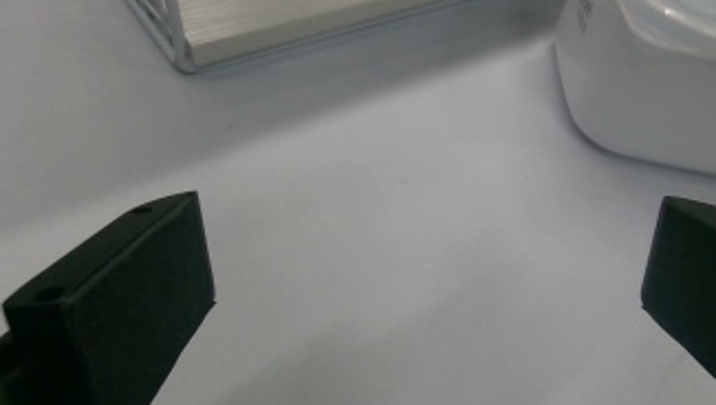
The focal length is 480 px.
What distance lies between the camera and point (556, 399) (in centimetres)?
13.4

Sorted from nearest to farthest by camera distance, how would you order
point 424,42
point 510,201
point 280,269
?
point 280,269, point 510,201, point 424,42

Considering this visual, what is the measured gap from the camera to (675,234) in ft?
0.28

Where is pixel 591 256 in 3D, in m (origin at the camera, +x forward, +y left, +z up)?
(0.168, -0.085, -0.020)

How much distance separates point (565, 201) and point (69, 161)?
182mm

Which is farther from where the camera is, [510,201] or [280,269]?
[510,201]

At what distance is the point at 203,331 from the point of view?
0.14m

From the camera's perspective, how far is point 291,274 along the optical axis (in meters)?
0.15

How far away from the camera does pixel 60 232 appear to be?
0.16 meters

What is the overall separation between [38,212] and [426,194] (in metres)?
0.13

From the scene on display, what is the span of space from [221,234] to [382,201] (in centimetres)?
5.7

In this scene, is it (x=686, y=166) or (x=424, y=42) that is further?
(x=424, y=42)

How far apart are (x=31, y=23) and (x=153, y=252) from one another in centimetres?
19.3

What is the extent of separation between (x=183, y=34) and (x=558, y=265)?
0.550 feet

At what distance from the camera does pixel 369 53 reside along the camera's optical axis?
0.23 meters

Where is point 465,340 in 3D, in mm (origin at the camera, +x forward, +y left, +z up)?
(144, -33, -42)

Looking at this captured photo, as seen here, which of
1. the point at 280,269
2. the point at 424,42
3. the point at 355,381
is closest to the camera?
the point at 355,381

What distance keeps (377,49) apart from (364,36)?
0.01 meters

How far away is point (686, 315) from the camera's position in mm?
81

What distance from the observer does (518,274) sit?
0.16 meters

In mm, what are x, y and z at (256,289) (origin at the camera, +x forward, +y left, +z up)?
(149, 31, -27)

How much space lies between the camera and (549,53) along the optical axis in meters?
0.25
